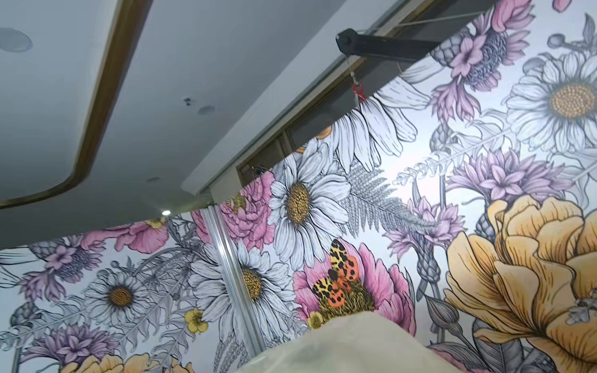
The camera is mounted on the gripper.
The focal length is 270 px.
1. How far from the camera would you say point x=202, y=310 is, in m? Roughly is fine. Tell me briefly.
From the viewpoint of this photo, point x=202, y=310 is 0.73m away.
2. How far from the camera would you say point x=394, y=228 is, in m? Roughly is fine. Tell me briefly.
From the viewpoint of this photo, point x=394, y=228 is 0.49m away.
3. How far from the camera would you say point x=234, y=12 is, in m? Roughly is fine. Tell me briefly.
From the viewpoint of this photo, point x=234, y=12 is 1.64m away.
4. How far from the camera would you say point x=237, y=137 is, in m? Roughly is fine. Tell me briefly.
From the viewpoint of this photo, point x=237, y=137 is 2.93m away.
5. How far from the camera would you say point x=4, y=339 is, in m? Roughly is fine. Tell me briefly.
From the viewpoint of this photo, point x=4, y=339 is 0.49m away.
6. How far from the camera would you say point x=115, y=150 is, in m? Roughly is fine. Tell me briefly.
From the viewpoint of this photo, point x=115, y=150 is 2.41m away.
